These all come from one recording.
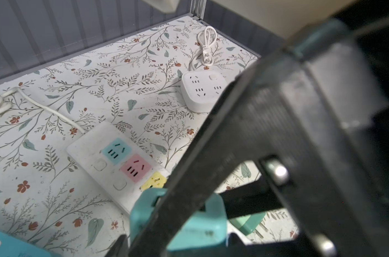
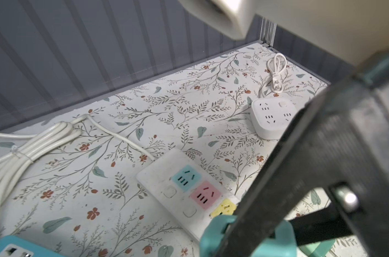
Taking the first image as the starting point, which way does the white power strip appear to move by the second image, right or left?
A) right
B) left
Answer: A
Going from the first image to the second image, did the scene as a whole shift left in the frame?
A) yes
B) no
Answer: B
